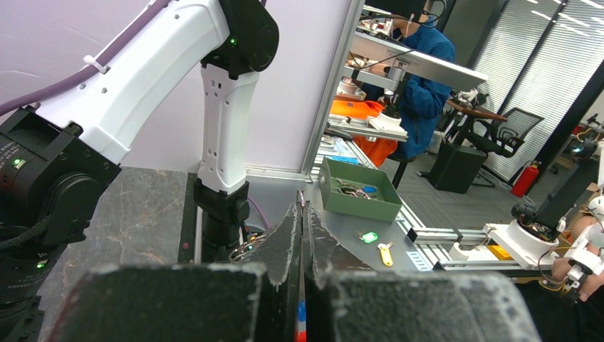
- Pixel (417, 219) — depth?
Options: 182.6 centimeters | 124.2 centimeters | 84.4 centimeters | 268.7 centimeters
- 84.4 centimeters
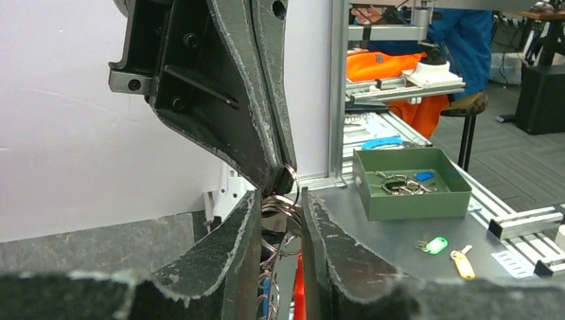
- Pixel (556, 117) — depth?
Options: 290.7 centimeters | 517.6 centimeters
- 290.7 centimeters
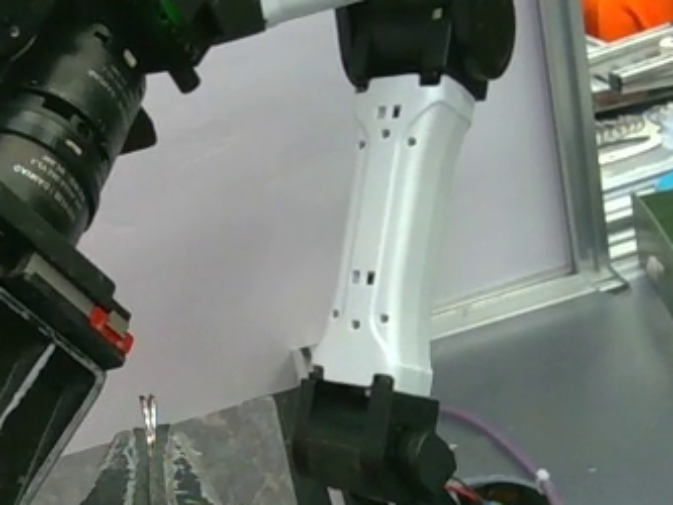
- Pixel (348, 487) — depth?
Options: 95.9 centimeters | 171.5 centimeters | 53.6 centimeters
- 53.6 centimeters
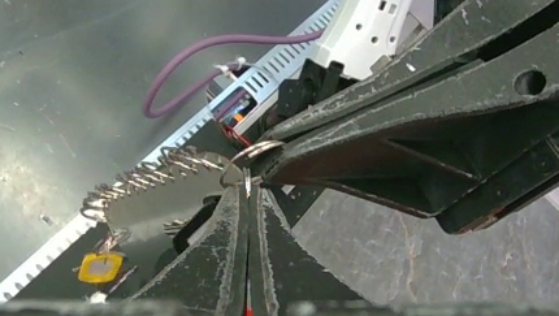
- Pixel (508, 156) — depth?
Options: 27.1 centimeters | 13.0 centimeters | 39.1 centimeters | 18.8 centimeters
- 18.8 centimeters
